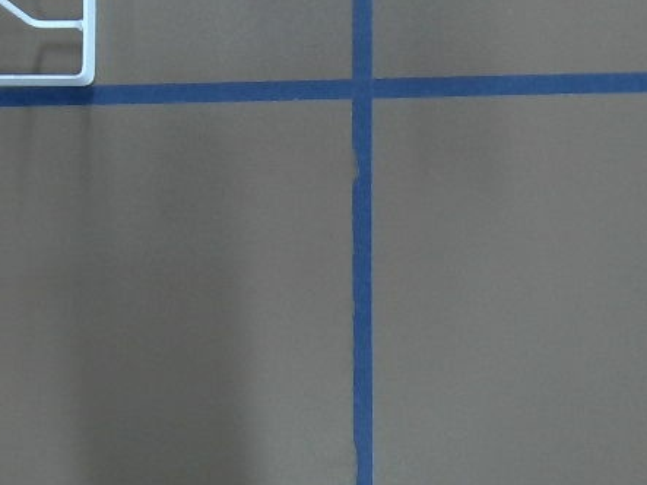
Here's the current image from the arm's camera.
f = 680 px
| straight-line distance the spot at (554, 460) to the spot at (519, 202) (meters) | 0.132 |
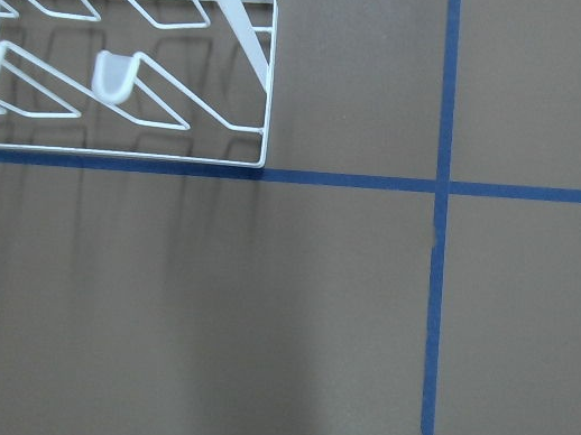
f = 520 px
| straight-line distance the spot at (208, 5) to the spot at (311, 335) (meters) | 0.269 |
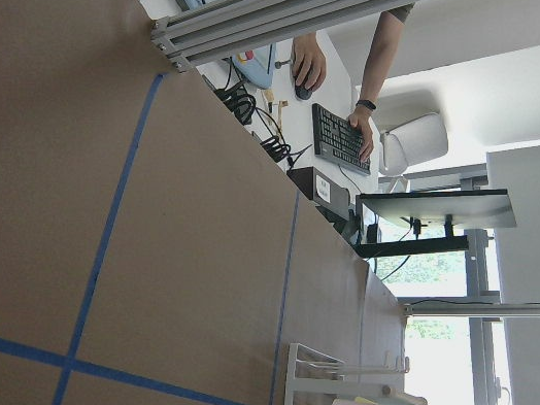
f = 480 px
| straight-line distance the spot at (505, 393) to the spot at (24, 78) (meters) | 2.715 |
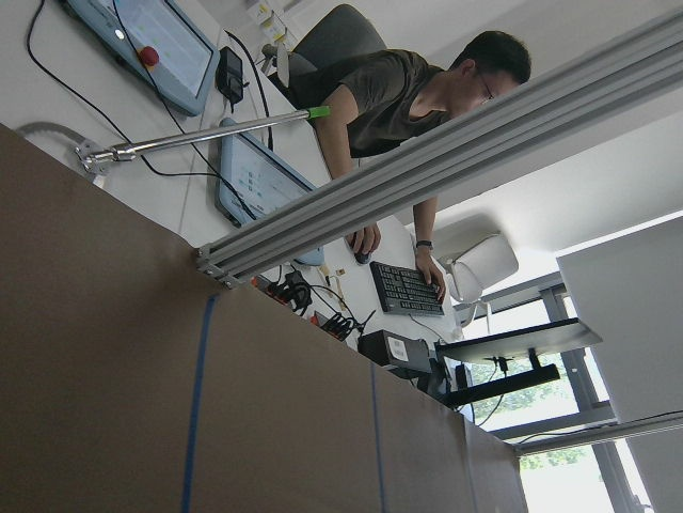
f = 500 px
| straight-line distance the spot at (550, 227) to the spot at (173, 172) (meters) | 2.271 |
